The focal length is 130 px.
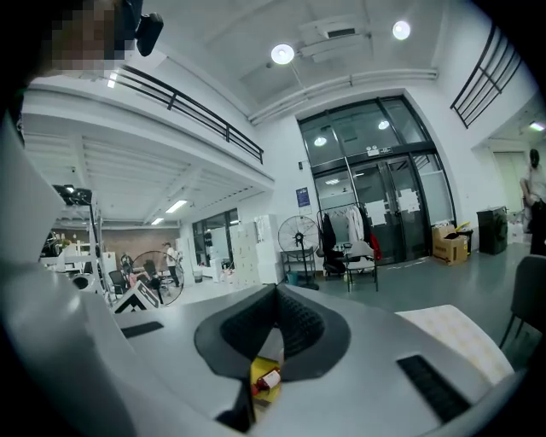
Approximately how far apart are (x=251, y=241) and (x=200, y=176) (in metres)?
1.812

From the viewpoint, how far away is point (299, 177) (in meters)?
2.897

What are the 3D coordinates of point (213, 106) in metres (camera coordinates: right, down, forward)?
(-1.378, -2.454, 2.069)

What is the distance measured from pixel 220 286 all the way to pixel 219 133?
150.42 inches

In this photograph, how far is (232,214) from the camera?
4115mm

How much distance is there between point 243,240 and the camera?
3.060 meters

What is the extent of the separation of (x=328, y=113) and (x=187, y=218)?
6.418 m

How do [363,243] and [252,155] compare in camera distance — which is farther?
[252,155]

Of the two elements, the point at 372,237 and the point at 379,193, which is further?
the point at 379,193

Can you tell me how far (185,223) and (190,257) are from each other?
150.7 centimetres

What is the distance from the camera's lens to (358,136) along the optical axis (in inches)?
101.24

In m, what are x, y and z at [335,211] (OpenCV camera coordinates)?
(1.234, -0.176, 2.579)

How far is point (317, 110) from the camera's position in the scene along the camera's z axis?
283.2cm

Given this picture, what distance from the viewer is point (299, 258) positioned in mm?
2516

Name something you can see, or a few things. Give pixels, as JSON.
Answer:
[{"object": "bottle", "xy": [267, 382]}]

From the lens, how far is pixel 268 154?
325.3 cm

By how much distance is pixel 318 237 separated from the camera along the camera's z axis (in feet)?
8.819
